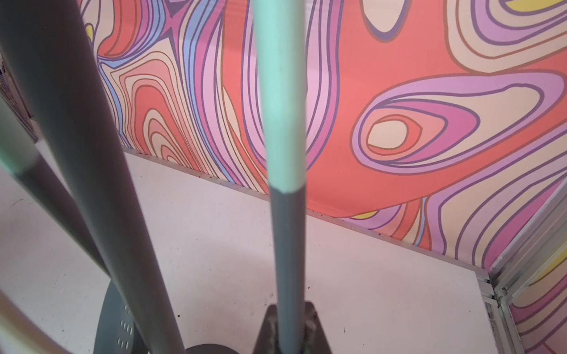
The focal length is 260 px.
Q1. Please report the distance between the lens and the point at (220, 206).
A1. about 0.53 m

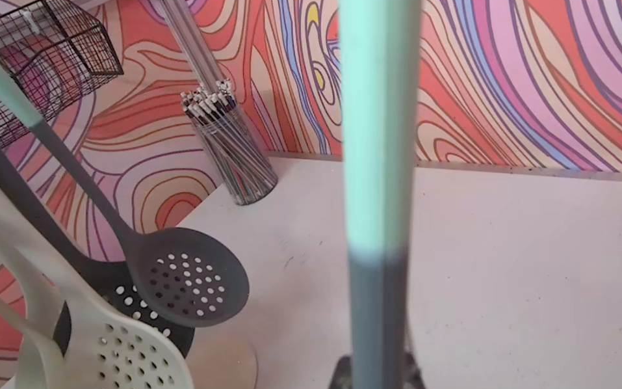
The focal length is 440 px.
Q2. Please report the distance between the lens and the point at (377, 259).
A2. about 0.07 m

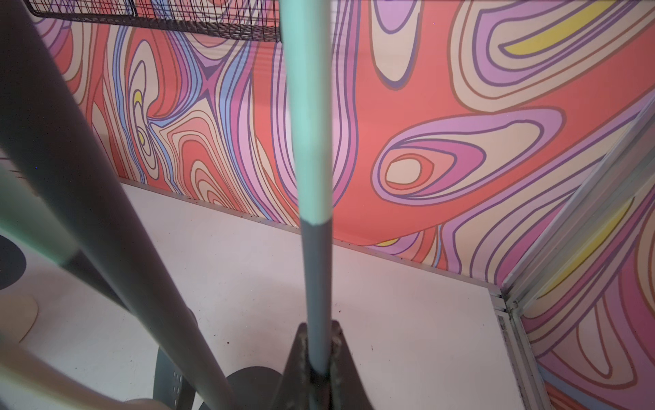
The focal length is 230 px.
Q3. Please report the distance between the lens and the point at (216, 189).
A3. about 0.63 m

